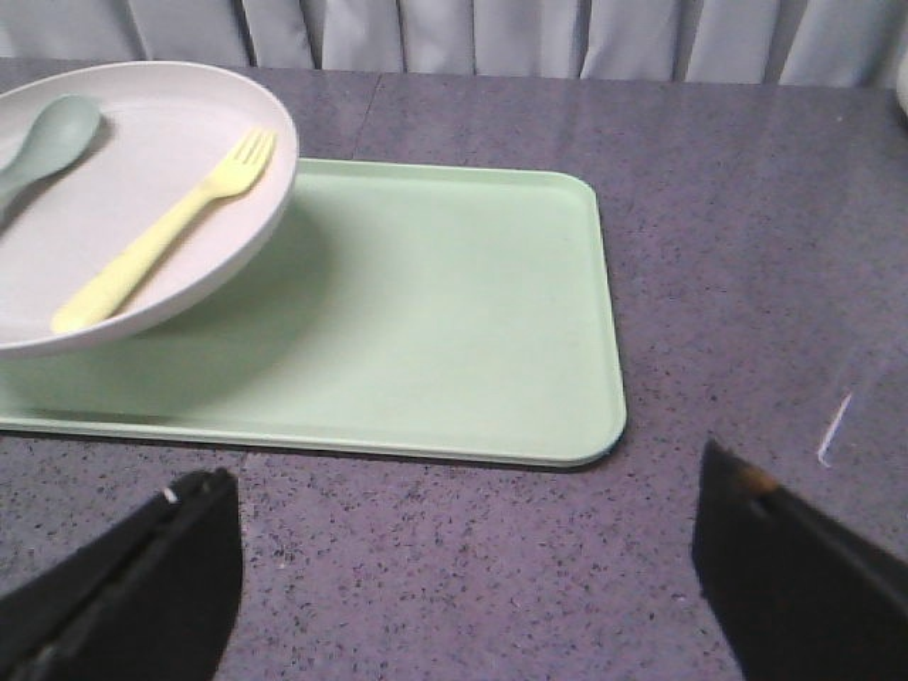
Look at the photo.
- how do i move the hand so it points straight at the grey-green spoon seen at (64, 126), left/right and up/down
- left 0.240 m, then up 0.033 m
- Camera view: the slim pale-yellow plastic fork seen at (100, 298) left or right of the gripper?
- left
- Euclidean distance, fingertips → the tray seen at (420, 312)?
- roughly 0.299 m
